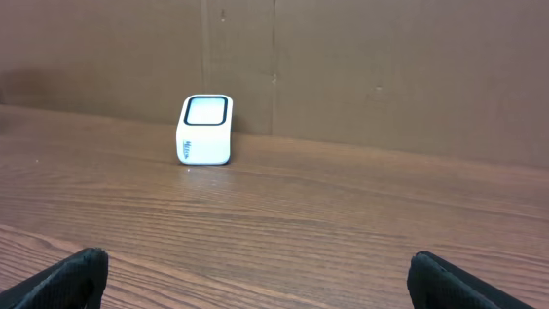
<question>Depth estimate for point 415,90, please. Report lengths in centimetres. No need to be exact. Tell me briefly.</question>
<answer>Seen from the camera, point 415,90 lies at a depth of 56 cm.</answer>
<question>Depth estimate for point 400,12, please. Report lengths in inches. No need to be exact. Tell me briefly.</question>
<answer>The estimated depth of point 400,12 from the camera is 20 in.</answer>
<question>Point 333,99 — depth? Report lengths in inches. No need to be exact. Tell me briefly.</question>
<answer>The z-distance from the camera to point 333,99 is 24 in.</answer>
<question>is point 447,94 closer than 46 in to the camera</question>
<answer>Yes.</answer>
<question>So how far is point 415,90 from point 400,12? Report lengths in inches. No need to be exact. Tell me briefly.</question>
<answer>The straight-line distance between point 415,90 and point 400,12 is 5 in.</answer>
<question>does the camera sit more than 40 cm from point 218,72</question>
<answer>Yes.</answer>
